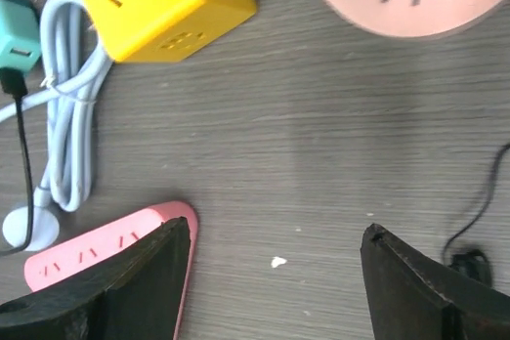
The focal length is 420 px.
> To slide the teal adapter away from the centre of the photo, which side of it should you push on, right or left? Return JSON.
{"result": "right"}
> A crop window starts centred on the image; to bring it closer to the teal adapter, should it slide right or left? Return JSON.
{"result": "left"}
